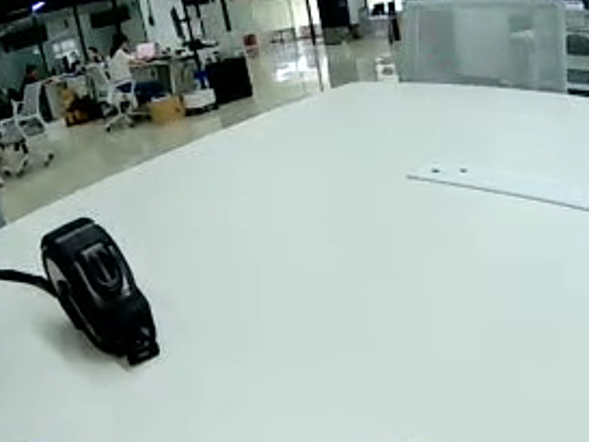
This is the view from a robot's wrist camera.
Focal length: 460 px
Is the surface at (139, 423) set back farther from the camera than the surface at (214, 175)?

No

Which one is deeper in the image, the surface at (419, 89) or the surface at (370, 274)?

The surface at (419, 89) is farther.

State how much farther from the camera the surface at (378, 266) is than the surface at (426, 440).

0.155 meters more distance.

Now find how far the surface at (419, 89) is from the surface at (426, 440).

It comes to 0.942 meters.

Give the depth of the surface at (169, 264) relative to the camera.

I'd estimate 0.407 meters.

